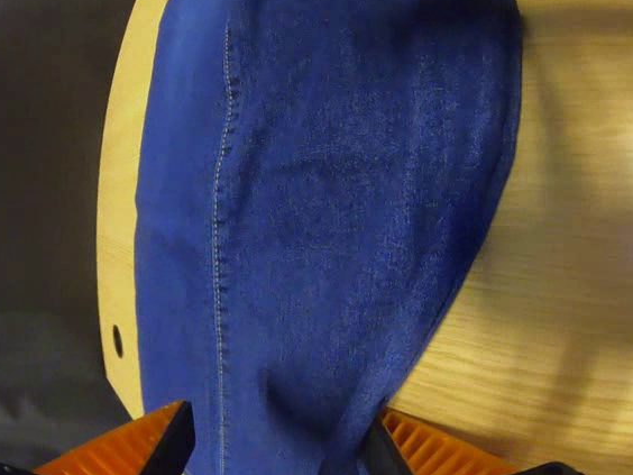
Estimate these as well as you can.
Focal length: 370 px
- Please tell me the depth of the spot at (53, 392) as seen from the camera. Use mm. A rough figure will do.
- 502 millimetres
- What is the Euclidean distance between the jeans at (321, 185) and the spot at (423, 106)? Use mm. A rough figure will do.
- 62 millimetres
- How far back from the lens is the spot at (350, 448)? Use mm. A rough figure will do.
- 137 millimetres
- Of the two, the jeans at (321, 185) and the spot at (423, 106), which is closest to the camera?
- the spot at (423, 106)
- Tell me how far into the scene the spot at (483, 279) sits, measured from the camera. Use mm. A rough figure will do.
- 114 millimetres
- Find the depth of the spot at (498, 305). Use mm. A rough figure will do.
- 110 millimetres
